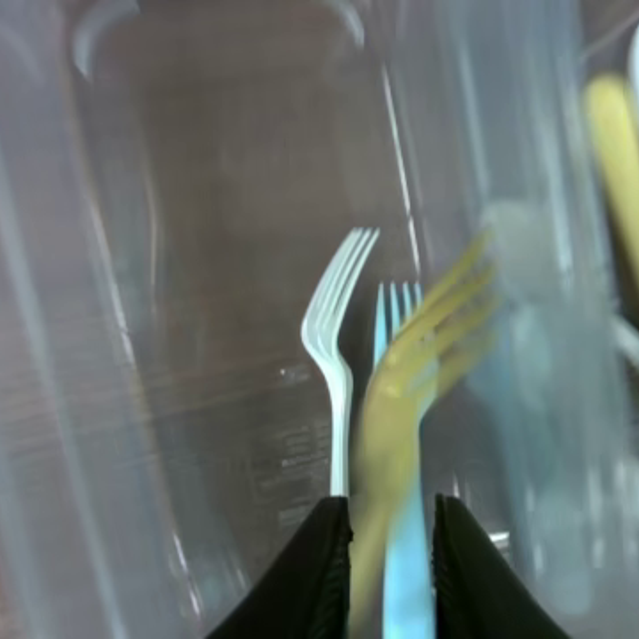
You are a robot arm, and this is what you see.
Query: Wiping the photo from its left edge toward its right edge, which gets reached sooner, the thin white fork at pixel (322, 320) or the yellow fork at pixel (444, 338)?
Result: The thin white fork
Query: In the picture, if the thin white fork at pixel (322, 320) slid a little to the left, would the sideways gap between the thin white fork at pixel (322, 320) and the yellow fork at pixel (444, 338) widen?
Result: Yes
